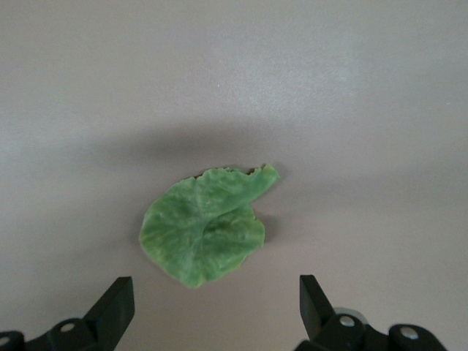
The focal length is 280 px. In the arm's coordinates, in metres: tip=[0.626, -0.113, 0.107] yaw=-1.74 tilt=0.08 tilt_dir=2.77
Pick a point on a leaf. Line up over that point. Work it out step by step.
Leaf: at (200, 229)
Where the gripper would land: (225, 217)
Gap right in the picture: about -0.023 m
Gap up in the picture: about -0.013 m
Picture right, in the arm's axes = (cos(yaw), sin(yaw)) = (cos(-1.74), sin(-1.74)) = (-0.168, -0.986)
Picture up, in the arm's axes = (-sin(yaw), cos(yaw)) = (0.986, -0.168)
Move = gap right * picture right + gap up * picture up = -0.023 * (-0.168, -0.986) + (-0.013) * (0.986, -0.168) = (-0.009, 0.025) m
Goal = tip + move = (0.626, -0.113) + (-0.009, 0.025) = (0.617, -0.088) m
Length of the move = sqrt((-0.009)^2 + 0.025^2) = 0.027 m
Lined up to begin with (within 0.02 m)? 0.027 >= 0.02, so no
